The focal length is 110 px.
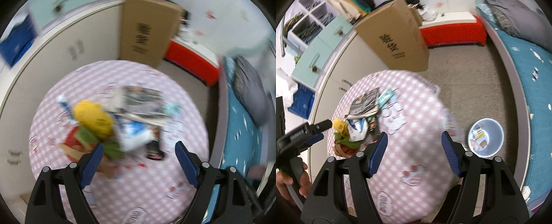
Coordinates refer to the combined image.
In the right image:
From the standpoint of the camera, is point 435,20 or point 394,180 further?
point 435,20

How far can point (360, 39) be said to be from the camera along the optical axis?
77.7cm

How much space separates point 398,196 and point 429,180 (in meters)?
0.10

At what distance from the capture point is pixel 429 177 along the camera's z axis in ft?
0.63

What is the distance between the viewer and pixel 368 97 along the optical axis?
0.31m

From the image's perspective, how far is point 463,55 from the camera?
1.08m

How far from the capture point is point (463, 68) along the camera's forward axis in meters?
1.03

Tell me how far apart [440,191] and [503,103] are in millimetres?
981

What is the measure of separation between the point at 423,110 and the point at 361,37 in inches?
40.15

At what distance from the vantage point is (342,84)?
2.275 feet

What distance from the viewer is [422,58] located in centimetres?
104.8

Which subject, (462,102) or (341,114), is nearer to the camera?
(341,114)

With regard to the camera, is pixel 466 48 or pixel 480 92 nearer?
pixel 480 92

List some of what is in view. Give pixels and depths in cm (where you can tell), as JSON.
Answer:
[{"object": "bed", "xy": [535, 86]}, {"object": "bin", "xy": [485, 137], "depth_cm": 69.0}, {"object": "cardboard box", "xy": [395, 34], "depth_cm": 76.0}, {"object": "round bench", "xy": [414, 155], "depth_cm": 22.2}]

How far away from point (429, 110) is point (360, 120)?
208mm

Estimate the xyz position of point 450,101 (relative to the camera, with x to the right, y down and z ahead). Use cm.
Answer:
(33.4, -4.4, 96.0)

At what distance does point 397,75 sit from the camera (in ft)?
1.08

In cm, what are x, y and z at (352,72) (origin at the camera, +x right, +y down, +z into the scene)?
(-53.9, -29.1, 77.0)
